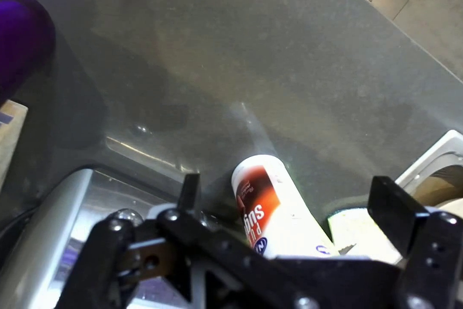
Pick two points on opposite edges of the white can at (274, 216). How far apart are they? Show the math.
Actual size ≈ 7.4 cm
Edges: (246, 234), (302, 200)
Size in pixels = √((302 − 246)² + (234 − 200)²) = 66 px
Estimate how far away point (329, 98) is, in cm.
39.5
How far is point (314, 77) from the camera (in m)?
0.38
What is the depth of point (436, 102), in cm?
42.2
